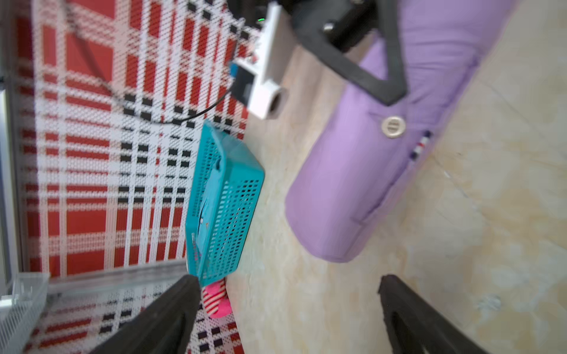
Query: how far forward along the tool axis is the pale button relative to the finger tips
Report lengths in cm. Just the number.
Result: 7.7
Query: How much lateral travel brings the tool tip in line with the pale button, in cm?
Result: 7.6 to the right
Query: Is the pale button higher or lower than the gripper's aim point in the wrist camera, and by what distance, in cm?
Result: 5.3 up
